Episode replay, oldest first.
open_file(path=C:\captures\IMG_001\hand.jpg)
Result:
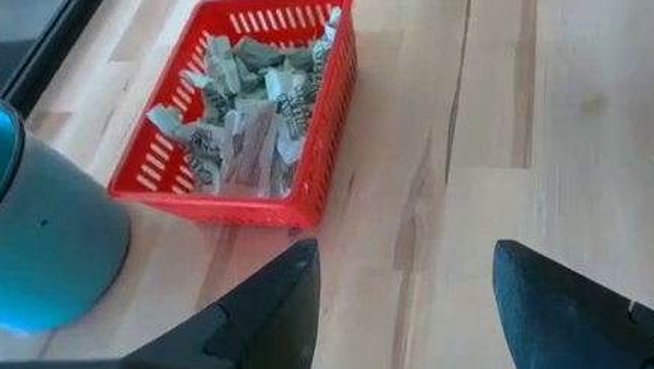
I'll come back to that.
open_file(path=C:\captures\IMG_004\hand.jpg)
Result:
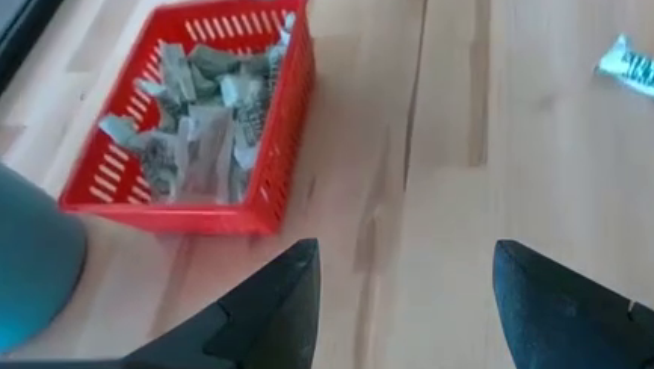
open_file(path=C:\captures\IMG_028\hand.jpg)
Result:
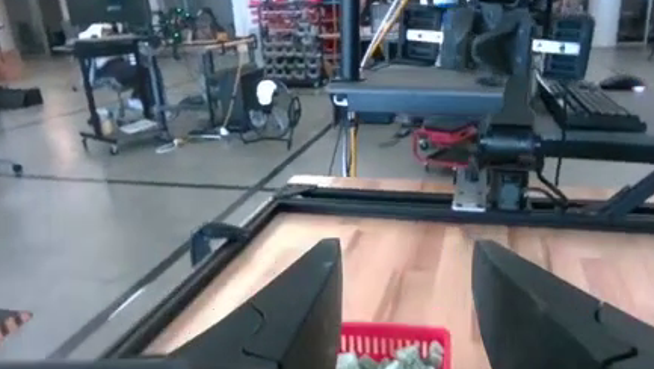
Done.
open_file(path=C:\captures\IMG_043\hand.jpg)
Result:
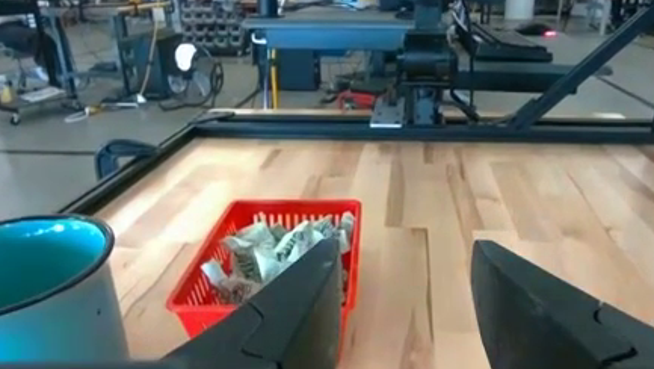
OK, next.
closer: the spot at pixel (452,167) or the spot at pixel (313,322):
the spot at pixel (313,322)
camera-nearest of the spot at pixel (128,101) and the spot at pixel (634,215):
the spot at pixel (634,215)
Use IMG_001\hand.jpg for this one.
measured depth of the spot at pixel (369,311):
245 mm
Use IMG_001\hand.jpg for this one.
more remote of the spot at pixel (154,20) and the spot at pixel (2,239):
the spot at pixel (154,20)
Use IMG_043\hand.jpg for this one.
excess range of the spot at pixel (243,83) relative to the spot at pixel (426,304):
3088 mm
